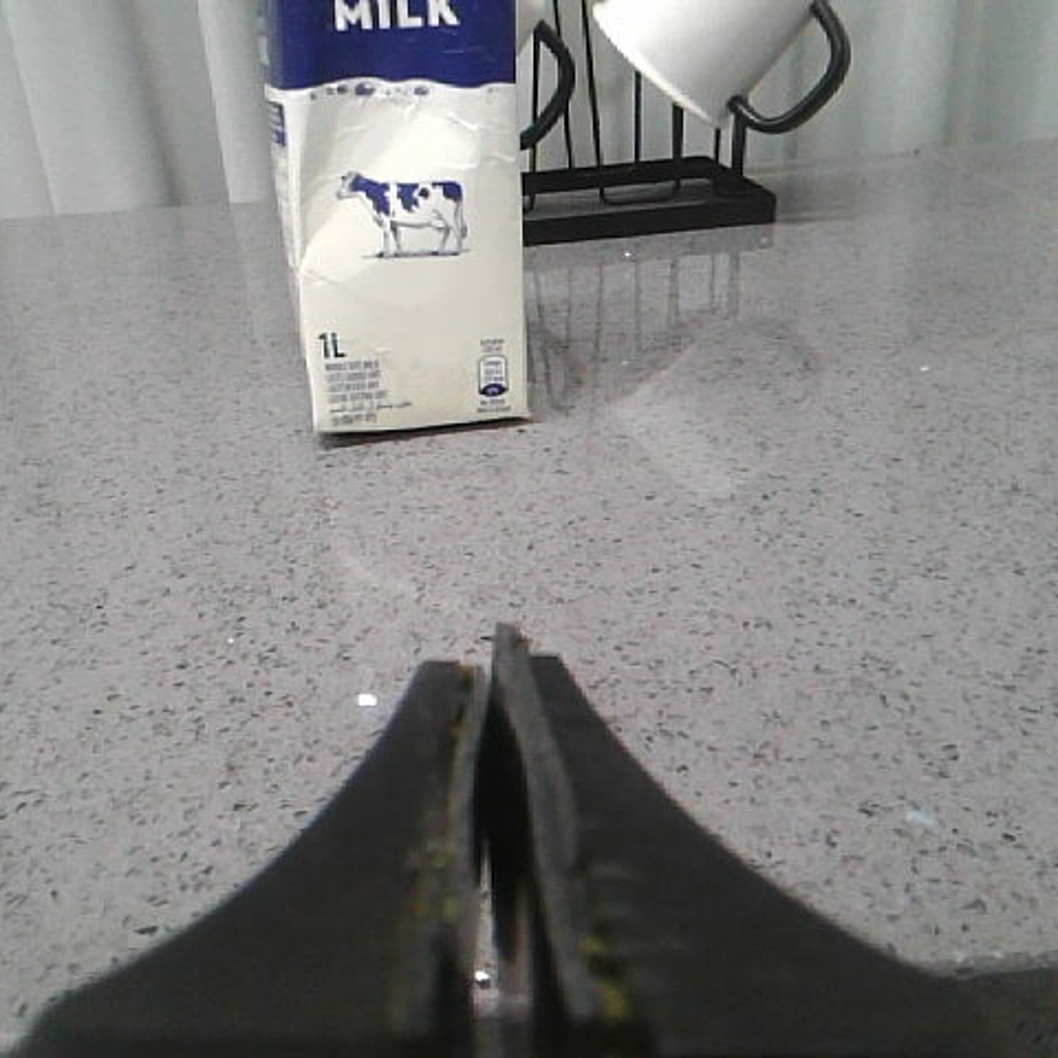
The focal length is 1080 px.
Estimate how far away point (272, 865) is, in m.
0.075
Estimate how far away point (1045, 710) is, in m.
0.222
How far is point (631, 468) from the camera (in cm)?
33.4
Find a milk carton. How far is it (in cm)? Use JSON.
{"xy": [389, 93], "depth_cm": 31.8}
